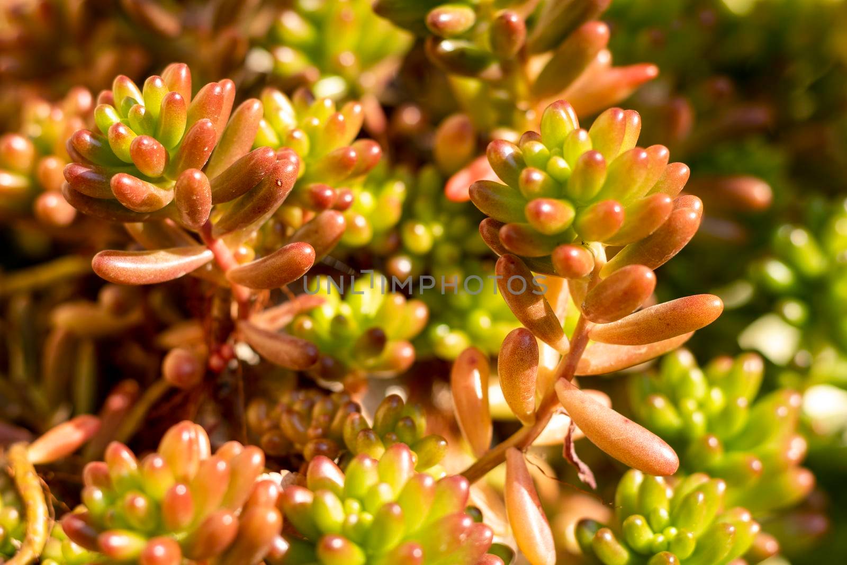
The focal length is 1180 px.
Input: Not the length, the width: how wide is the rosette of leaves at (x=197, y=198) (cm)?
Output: Best guess: 3.1 centimetres.
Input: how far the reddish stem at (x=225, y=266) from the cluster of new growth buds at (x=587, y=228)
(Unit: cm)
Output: Looks like 5.5 centimetres.
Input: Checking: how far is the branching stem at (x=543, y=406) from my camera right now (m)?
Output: The camera is 0.168 metres from the branching stem at (x=543, y=406).
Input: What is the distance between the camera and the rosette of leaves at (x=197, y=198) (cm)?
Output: 15.9 centimetres, roughly.
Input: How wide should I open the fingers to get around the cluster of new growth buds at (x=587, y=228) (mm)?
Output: 35 millimetres, roughly.
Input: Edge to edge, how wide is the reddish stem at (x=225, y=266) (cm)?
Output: Maybe 0.3 centimetres.
